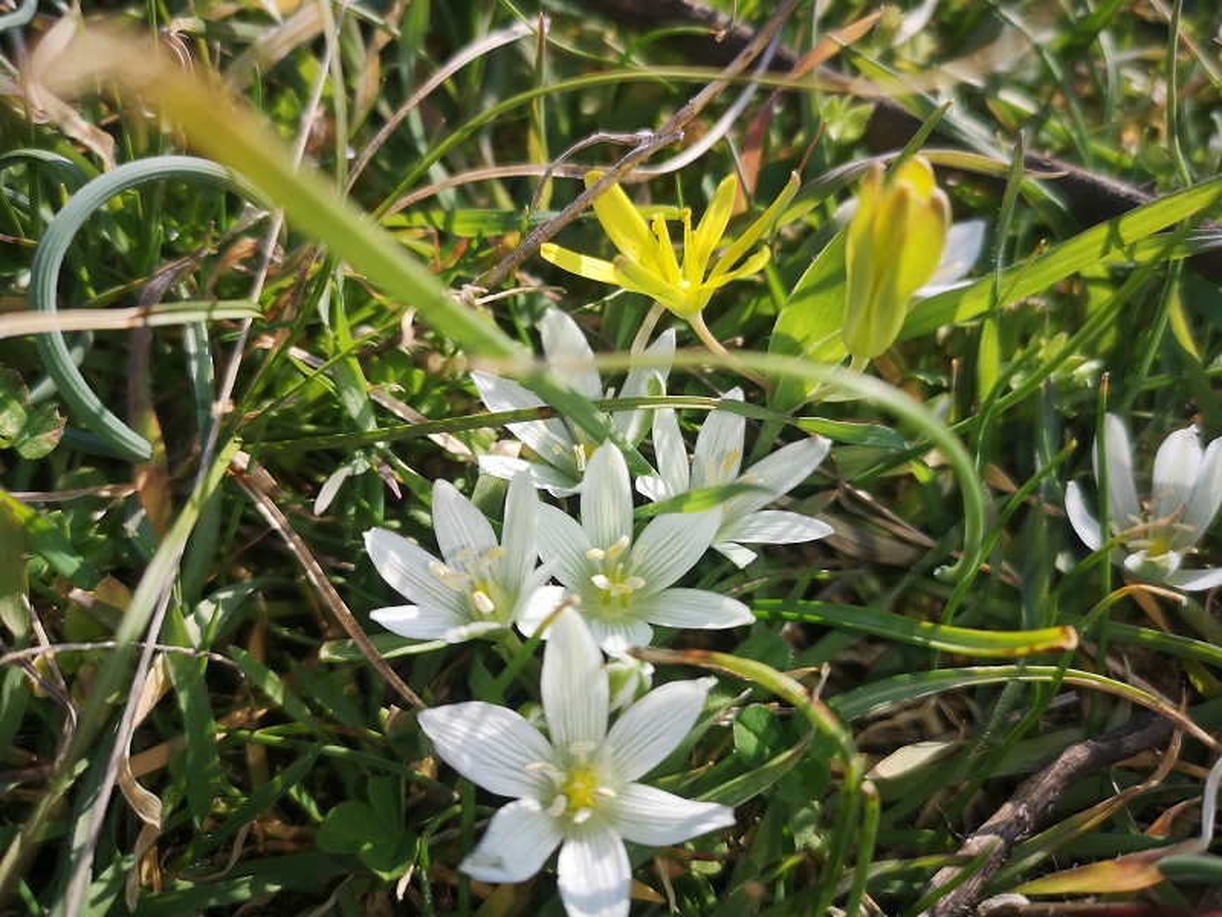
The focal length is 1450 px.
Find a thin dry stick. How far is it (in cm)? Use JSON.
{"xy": [321, 583], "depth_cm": 16.5}
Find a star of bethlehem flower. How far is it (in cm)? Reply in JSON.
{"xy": [659, 251], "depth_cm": 17.4}
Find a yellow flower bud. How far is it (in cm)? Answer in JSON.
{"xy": [891, 252], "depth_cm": 14.1}
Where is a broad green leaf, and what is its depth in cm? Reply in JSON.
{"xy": [920, 630], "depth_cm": 16.4}
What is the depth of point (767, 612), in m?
0.169
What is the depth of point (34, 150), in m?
0.178
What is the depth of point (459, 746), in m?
0.148
